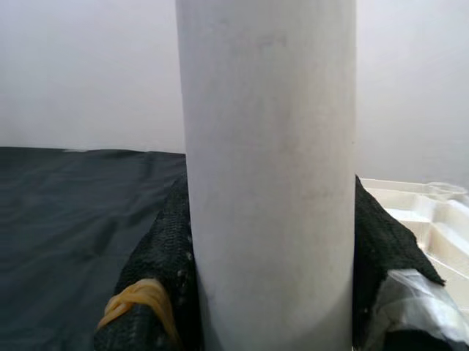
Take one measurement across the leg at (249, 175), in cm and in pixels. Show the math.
Physical size ~ 3.3 cm
Endpoints: (188, 175), (354, 175)
Size in the image = 354 - 188 = 166 px
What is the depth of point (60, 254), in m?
0.305
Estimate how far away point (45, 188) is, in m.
0.451
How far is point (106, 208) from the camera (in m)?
0.407
